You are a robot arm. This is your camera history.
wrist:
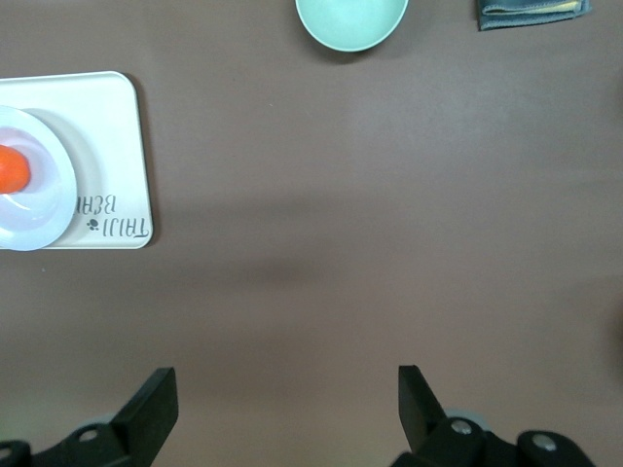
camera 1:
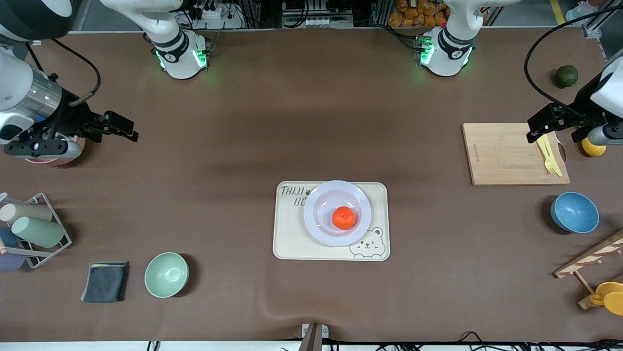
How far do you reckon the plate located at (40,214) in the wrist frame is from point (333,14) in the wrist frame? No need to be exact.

0.55 m.

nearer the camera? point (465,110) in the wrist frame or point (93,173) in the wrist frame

Point (465,110) in the wrist frame.

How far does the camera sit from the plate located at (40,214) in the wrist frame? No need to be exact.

0.61 m.

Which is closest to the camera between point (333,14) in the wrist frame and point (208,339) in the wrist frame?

Point (333,14) in the wrist frame.

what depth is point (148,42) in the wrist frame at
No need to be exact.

0.53 m.

